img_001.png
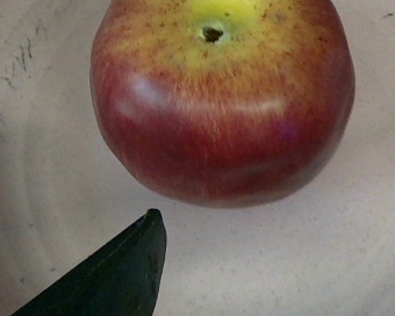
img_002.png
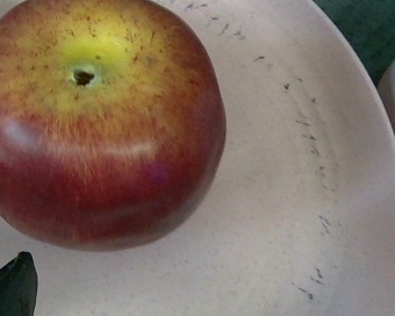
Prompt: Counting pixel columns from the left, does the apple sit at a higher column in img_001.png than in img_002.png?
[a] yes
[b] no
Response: a

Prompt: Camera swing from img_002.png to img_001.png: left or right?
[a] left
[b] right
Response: a

